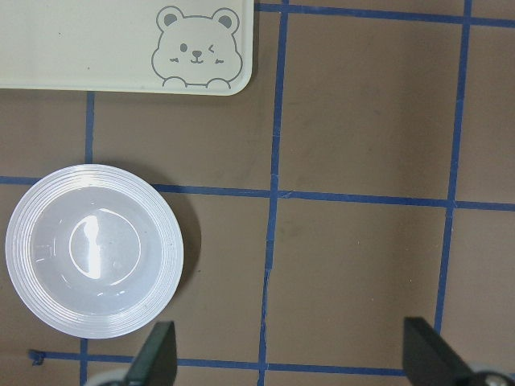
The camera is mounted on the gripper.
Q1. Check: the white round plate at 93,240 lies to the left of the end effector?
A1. Yes

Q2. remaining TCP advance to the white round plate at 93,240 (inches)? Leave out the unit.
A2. 13.1

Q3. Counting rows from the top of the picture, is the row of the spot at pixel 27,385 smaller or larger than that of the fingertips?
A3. Larger

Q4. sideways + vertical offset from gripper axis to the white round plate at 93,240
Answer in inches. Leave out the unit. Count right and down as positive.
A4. (-9.2, 1.4)

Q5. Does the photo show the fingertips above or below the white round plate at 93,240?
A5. Below

